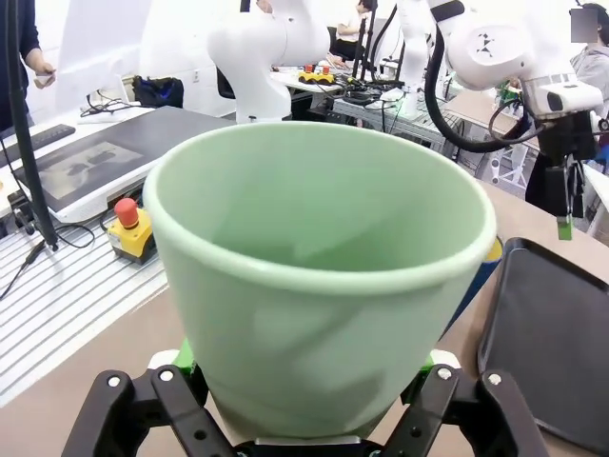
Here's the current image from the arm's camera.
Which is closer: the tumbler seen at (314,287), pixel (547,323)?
The tumbler seen at (314,287)
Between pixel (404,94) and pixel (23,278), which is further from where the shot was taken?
Pixel (404,94)
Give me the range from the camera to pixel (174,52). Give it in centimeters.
~233.5 centimetres
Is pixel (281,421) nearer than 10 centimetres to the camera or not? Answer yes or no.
Yes
